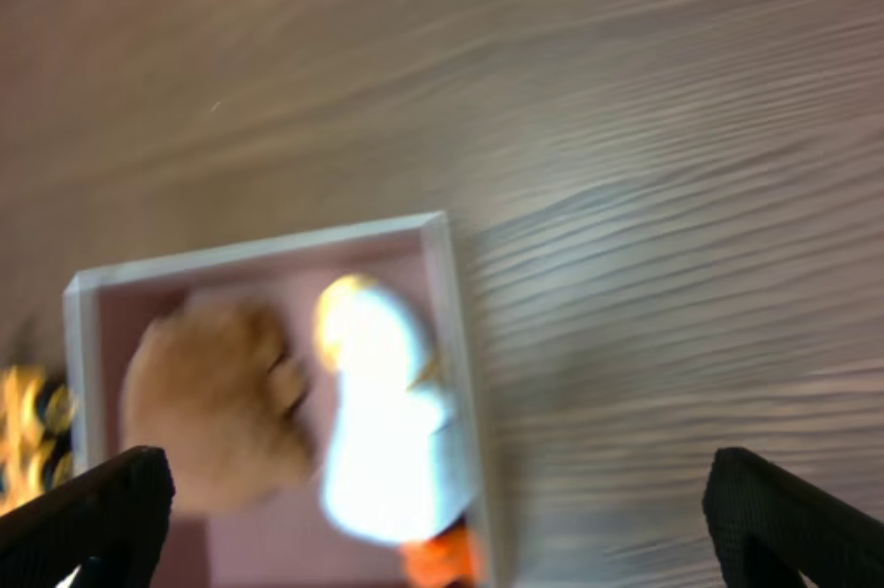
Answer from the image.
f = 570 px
> How wide should I open the fingers to get around the brown plush? I need it in centimetres. Return JSON.
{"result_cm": 9.1}
